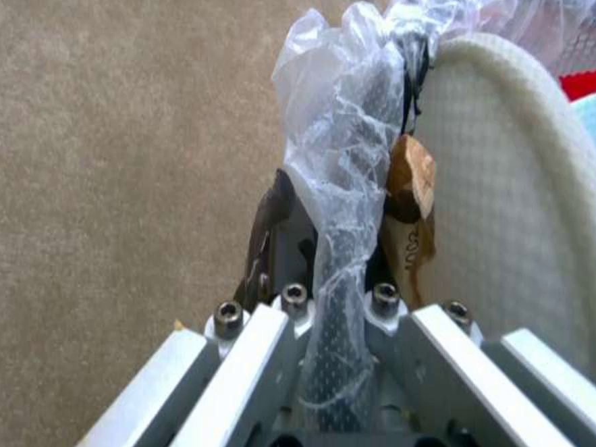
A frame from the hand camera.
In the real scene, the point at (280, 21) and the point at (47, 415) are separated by 72.4 cm, point to point.
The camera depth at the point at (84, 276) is 38.9 cm.
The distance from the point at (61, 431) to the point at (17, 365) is 7.1 cm.
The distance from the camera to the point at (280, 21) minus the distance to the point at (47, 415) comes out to 46.4 cm.
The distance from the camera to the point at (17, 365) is 33.0 cm.
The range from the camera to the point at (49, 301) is 36.4 cm.
